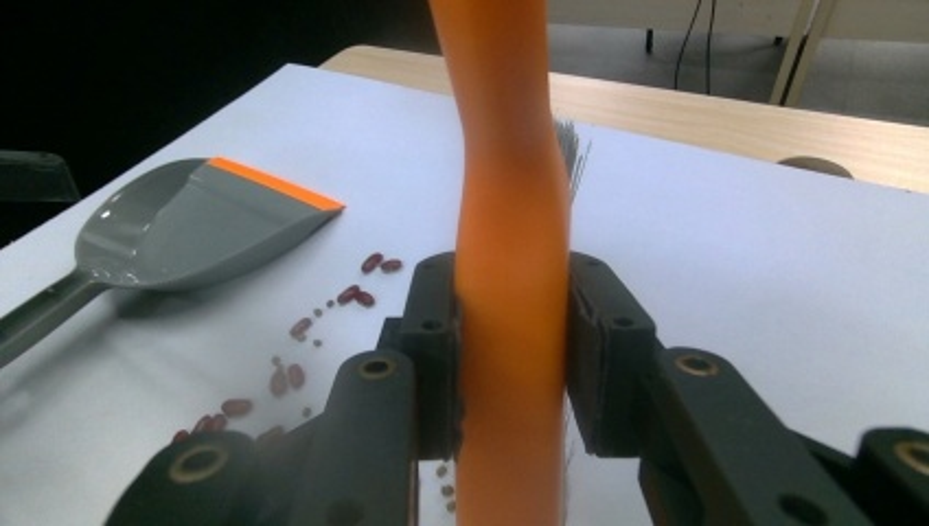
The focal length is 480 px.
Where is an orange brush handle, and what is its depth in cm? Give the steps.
Position in the image: (511, 259)
Edges: (456, 264), (566, 259)
Apparent size = √((566 − 456)² + (264 − 259)²) = 110 px
Actual size ≈ 2.1 cm
Depth = focal length × actual size ÷ apparent size = 480 × 2.1 ÷ 110 = 9.2 cm
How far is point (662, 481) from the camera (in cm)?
6.7
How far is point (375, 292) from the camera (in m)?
0.302
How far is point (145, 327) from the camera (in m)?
0.320
